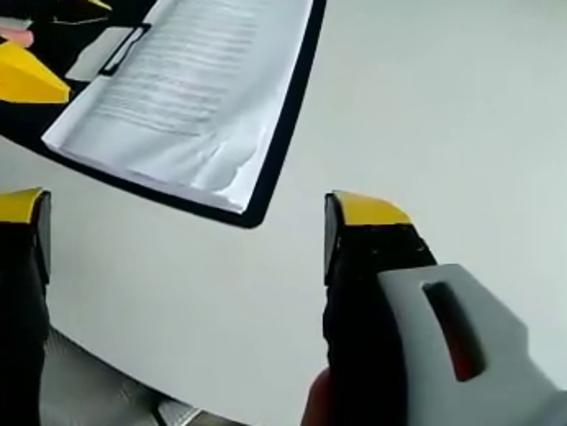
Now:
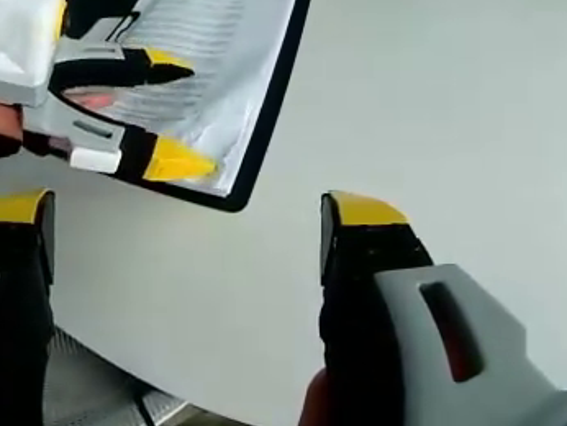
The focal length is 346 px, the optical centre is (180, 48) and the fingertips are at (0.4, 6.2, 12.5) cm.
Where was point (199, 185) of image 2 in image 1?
[213, 201]
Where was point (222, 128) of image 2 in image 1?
[237, 145]
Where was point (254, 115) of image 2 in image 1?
[269, 133]
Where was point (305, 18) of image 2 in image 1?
[317, 40]
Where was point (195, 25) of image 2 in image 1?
[208, 40]
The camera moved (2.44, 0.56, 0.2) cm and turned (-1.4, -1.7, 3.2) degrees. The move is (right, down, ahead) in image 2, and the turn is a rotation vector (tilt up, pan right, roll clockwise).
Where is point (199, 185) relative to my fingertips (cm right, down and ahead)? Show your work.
Match in image 1: (213, 201)
Lens distortion: too large to triangulate
Depth ~ 22.9 cm
Right of the camera ~ 1.3 cm
Down from the camera ~ 9.7 cm
From the fingertips = (right, down, depth) - fingertips = (1.3, 9.7, 22.9) - (0.4, 6.2, 12.5) = (0.9, 3.5, 10.4) cm
Would closing now pinch that exact spot? no
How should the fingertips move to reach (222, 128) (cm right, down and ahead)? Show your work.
Match in image 1: (237, 145)
Lens distortion: too large to triangulate
Depth ~ 25.4 cm
Right of the camera = (x - centre x) * depth / focal length = (222 - 180) * 25.4 / 346 = 3.1 cm
Down from the camera = (y - centre y) * depth / focal length = (128 - 48) * 25.4 / 346 = 5.9 cm
From the fingertips = (right, down, depth) - fingertips = (3.1, 5.9, 25.4) - (0.4, 6.2, 12.5) = (2.7, -0.3, 12.9) cm
Would closing now pinch that exact spot? no
